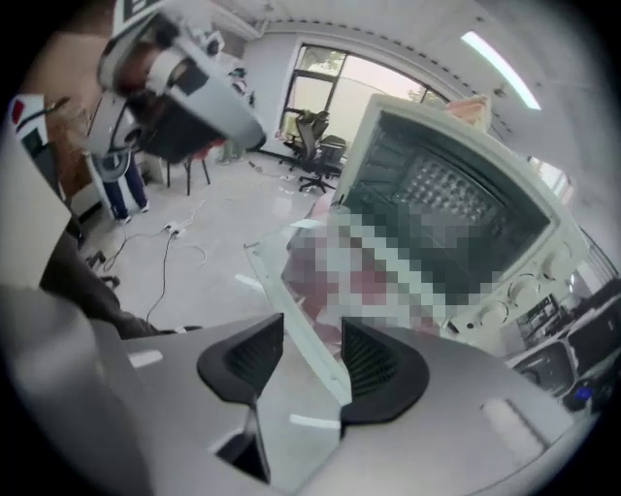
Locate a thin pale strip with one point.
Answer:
(301, 340)

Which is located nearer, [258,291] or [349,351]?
[349,351]

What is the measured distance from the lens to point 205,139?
3.75 inches

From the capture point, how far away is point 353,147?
0.832 feet

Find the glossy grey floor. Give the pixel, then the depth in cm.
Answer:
(194, 242), 96.8 cm

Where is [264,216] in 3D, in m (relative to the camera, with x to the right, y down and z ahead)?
(-0.505, -0.268, 1.445)

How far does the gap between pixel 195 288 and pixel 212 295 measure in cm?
12.8

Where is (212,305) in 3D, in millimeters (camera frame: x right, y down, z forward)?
(-596, 375, 726)

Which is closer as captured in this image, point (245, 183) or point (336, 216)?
point (336, 216)

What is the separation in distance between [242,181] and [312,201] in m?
1.030

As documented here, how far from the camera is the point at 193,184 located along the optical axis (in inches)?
58.48

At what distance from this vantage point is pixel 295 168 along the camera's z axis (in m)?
2.671

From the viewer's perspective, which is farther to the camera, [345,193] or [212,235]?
[212,235]

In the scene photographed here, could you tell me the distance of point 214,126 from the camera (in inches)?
2.96

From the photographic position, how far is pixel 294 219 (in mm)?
1552

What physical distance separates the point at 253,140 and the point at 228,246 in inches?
45.18

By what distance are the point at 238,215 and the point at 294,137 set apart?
74.55 inches

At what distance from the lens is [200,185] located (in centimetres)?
150.6

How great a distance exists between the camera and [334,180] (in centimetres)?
255.4
